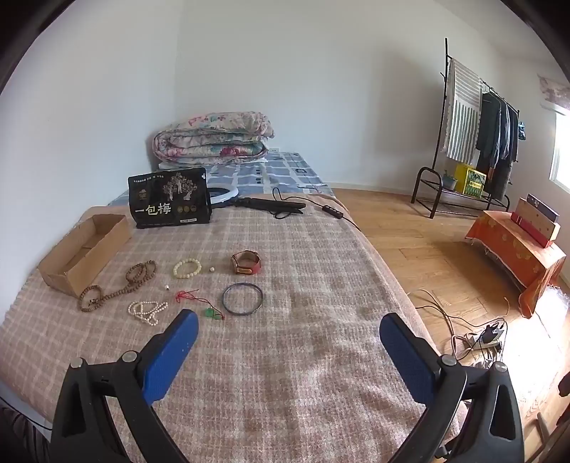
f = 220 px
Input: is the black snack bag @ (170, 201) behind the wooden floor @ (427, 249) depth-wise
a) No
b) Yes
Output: a
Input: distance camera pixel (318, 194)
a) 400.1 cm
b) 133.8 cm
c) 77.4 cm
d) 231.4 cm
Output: c
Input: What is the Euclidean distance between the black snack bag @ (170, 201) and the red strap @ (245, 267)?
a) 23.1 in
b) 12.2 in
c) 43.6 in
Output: b
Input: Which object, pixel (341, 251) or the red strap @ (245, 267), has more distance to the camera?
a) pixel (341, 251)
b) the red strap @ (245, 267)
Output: a
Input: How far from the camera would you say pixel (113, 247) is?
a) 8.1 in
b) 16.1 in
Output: b
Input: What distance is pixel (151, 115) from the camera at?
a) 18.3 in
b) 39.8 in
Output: b
